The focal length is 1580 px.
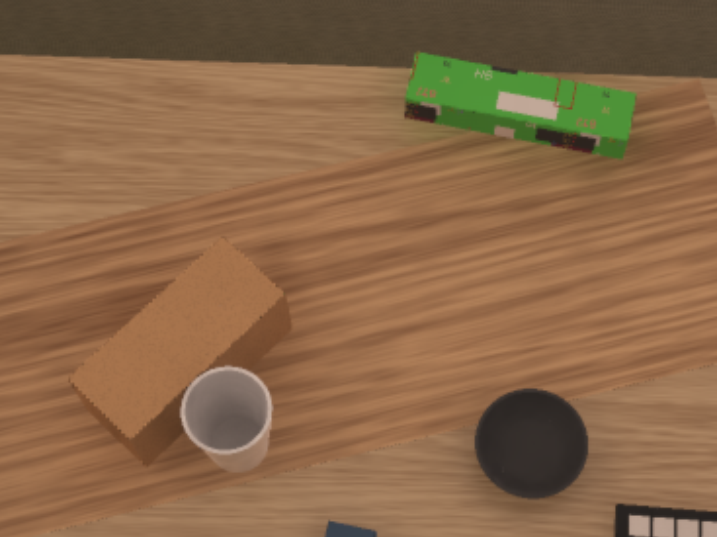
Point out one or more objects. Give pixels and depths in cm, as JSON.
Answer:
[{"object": "cup", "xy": [229, 416], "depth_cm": 127.6}, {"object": "box", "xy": [520, 106], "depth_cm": 134.1}, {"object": "bowl", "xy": [532, 444], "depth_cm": 126.5}]

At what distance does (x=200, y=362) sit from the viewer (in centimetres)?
121.5

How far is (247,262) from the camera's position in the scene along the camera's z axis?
1.245 m

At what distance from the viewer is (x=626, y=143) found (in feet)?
4.371

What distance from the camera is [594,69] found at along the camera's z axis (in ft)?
6.286
